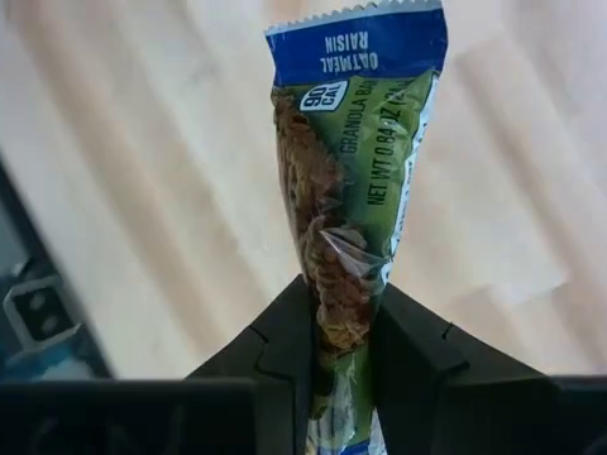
measured depth of the granola bar @ [349, 190]: 8.0 centimeters.
depth difference (pixel [86, 75] farther than pixel [473, 60]): 5.1 centimeters.
straight-line distance pixel [10, 402] to the granola bar @ [349, 190]: 6.1 centimeters.
camera range to pixel [500, 320]: 26.0 centimeters.
pixel [328, 52] distance from lens: 8.3 centimeters.
est. distance pixel [345, 142] to pixel [86, 75]: 29.4 centimeters.
range to pixel [345, 142]: 8.0 centimeters.
camera-to-pixel [219, 295] distance: 29.6 centimeters.
